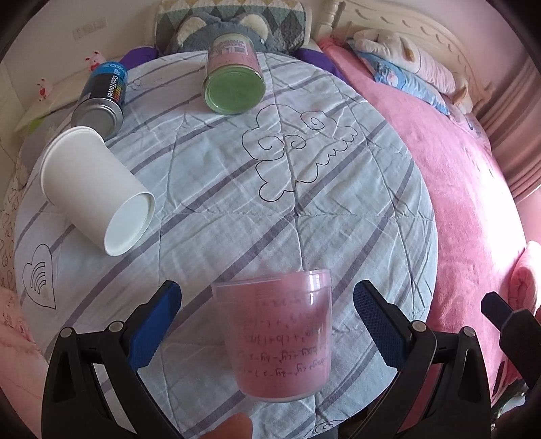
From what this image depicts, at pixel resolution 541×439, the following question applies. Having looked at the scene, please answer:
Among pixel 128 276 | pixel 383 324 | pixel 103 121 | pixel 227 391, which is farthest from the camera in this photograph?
pixel 103 121

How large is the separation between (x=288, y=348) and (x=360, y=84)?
0.839m

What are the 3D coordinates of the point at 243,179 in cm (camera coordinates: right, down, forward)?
(-1.9, -3.6, 17.2)

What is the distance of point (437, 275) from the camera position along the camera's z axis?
0.346 metres

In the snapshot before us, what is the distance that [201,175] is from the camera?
0.169 metres

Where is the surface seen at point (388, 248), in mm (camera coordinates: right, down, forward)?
(112, 24, 165)

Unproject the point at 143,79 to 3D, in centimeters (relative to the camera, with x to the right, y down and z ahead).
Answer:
(-18.4, -21.7, 21.9)

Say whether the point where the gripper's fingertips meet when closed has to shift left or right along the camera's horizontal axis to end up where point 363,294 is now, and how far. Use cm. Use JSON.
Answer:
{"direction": "right", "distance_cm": 5.2}

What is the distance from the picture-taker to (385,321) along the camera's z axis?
73 millimetres

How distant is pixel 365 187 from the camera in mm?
188

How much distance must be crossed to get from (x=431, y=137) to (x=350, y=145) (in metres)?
0.673

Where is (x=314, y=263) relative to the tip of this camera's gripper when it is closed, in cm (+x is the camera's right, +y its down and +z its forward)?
(3.7, -0.4, 2.1)

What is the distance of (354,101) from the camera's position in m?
0.259

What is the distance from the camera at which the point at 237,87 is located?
0.574 feet

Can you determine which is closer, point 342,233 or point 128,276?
point 128,276

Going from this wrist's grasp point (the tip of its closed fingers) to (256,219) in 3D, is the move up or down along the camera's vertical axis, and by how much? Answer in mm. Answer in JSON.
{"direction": "up", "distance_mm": 37}

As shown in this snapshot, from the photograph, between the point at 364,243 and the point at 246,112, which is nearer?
the point at 364,243

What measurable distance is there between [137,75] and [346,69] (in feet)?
2.536

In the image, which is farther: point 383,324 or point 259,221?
point 259,221

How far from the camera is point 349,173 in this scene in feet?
0.634

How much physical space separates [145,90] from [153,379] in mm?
323

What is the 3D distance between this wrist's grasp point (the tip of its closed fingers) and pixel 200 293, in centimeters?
4.6

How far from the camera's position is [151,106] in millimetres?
196

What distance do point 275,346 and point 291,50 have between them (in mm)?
988

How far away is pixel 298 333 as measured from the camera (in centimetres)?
8.4

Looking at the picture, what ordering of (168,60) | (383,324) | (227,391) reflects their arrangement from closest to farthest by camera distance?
(383,324)
(227,391)
(168,60)

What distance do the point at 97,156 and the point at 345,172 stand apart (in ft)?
0.702
